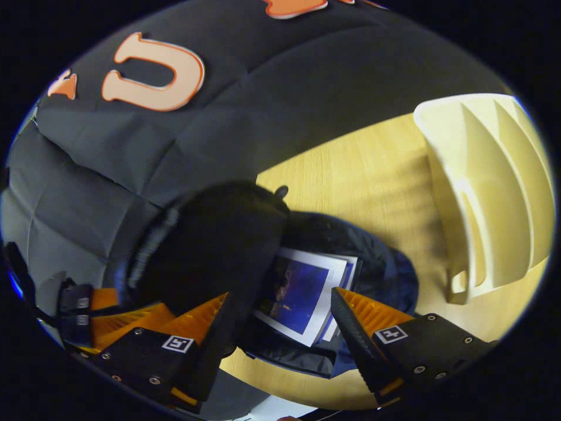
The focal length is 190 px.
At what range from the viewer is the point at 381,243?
0.240 meters

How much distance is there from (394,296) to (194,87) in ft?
1.923

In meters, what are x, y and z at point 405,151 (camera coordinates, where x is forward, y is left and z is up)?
(0.338, -0.286, 0.153)

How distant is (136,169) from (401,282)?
30.99 inches

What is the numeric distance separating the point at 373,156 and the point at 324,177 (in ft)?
0.469

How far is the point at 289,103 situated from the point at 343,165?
220mm

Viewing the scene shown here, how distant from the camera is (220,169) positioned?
2.083ft

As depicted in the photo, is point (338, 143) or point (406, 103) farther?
point (338, 143)

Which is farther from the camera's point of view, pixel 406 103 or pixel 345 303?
pixel 406 103

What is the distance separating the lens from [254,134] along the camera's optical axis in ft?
1.590

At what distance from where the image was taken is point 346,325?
9.4 centimetres

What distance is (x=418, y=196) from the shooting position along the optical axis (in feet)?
0.940

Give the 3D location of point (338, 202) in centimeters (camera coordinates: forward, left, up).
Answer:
(41.7, -13.2, 2.2)

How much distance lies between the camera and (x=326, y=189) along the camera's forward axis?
1.494 ft

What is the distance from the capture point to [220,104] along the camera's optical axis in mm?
371

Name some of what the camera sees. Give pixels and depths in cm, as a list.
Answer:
- schoolbag (389, 275): 21.8 cm

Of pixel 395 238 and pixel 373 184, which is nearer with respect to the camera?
pixel 395 238

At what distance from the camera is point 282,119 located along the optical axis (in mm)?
426
